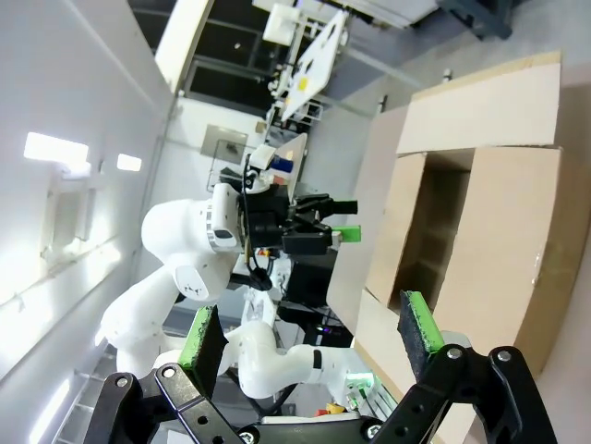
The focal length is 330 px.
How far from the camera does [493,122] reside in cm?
35.3

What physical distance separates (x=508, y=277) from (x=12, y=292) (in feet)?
7.965

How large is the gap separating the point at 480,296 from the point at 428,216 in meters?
0.293

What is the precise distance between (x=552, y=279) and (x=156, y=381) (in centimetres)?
36.6

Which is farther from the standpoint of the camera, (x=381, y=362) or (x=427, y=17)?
(x=427, y=17)

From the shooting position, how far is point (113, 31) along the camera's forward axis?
221.8 cm

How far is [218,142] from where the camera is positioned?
5.555 metres

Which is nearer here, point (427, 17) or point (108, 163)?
point (427, 17)

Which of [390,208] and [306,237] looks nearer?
[306,237]

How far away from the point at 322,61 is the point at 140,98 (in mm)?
2730

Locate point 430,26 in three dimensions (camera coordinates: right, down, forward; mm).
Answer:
(1068, -1613, 2182)

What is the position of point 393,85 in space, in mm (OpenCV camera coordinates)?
(824, -1218, 2587)

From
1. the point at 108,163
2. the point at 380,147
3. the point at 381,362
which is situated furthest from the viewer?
the point at 108,163

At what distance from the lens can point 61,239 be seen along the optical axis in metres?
2.299

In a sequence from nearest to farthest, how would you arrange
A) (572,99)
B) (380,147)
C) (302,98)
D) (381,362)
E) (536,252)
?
1. (536,252)
2. (572,99)
3. (381,362)
4. (380,147)
5. (302,98)

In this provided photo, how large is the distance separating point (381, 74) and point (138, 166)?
3.339m

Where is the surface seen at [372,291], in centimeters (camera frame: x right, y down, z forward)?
(13.5, 10.8, 57.8)

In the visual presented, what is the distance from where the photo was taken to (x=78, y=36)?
1.732m

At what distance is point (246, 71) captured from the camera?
218.08 inches

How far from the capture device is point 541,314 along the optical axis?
0.931ft

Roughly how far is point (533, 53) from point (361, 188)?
125.1 cm

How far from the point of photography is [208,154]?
556.7 cm

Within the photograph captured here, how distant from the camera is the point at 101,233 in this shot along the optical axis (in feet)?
10.801
